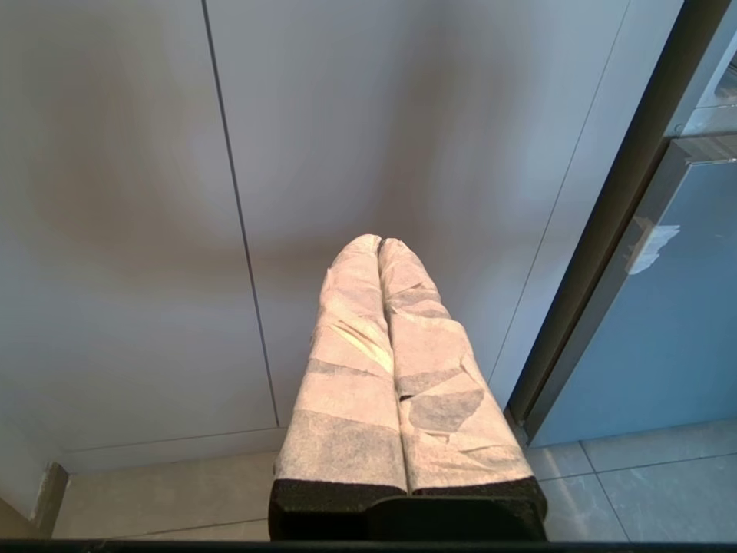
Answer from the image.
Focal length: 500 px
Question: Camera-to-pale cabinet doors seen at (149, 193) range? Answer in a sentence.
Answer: The camera is 62.0 cm from the pale cabinet doors seen at (149, 193).

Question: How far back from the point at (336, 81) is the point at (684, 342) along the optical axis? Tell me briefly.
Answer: Roughly 41.8 cm.

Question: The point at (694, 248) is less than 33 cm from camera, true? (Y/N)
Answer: N

